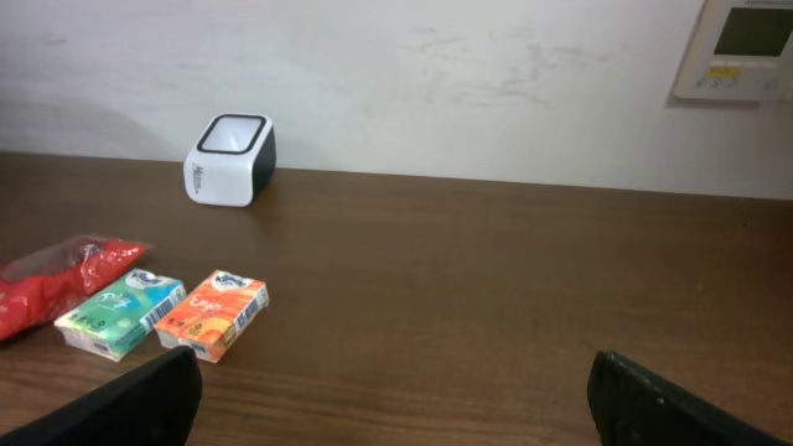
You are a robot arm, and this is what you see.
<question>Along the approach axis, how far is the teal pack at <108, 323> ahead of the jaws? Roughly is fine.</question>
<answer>About 7 in, forward only.</answer>
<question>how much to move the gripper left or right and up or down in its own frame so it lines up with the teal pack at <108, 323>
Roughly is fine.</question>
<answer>Move 8 in left and 5 in down.</answer>
